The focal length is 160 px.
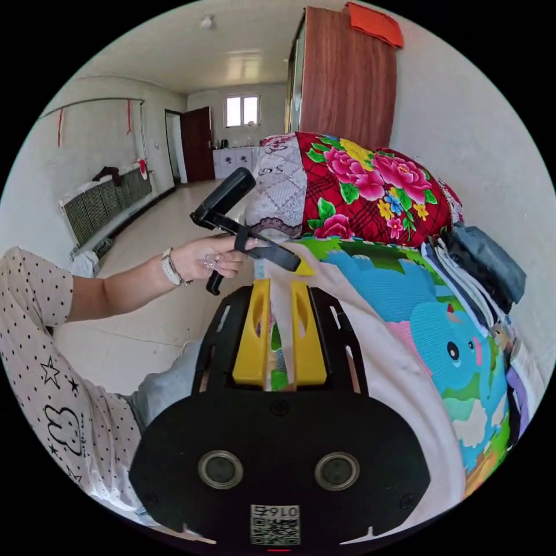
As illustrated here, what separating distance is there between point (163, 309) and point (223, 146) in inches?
174.26

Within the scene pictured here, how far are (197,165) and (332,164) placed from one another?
15.124ft

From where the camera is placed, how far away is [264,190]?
428mm

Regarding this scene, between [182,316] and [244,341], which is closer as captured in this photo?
[244,341]

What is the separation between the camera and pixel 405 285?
0.37 m

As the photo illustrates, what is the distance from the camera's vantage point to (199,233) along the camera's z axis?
183.4 cm

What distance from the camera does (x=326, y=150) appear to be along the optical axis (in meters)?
0.50

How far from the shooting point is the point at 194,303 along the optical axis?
3.718 feet

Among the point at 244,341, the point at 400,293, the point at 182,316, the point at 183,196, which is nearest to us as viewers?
the point at 244,341

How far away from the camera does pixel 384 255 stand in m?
0.45

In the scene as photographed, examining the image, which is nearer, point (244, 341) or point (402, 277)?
point (244, 341)

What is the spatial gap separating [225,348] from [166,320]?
1276 millimetres

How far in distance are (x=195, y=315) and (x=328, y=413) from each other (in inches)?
48.07

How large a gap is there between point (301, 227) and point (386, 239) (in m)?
0.30

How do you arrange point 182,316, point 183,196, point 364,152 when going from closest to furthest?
point 364,152
point 182,316
point 183,196

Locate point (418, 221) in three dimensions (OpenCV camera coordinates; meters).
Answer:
(0.524, -0.235, 0.461)

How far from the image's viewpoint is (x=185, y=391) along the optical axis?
27.9cm

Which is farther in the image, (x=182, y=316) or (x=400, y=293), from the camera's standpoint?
(x=182, y=316)

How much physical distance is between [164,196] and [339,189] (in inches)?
165.44

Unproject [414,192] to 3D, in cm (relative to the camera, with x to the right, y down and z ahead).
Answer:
(54.8, -37.2, 47.0)

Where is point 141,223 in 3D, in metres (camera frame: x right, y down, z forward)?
(-2.564, -1.096, 2.201)

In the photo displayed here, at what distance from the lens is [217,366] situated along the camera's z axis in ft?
0.20

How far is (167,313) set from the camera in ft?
3.45
